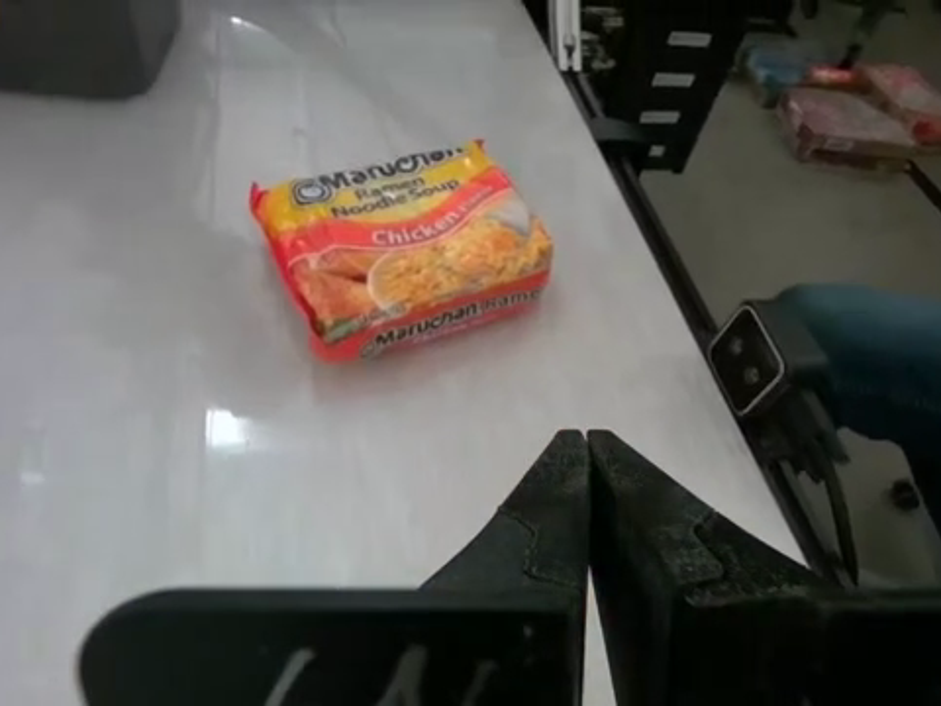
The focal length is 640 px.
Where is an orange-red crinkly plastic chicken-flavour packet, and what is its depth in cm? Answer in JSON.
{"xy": [408, 238], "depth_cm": 31.1}
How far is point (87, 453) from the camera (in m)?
0.26
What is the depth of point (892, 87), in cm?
223.8
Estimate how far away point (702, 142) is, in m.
2.02
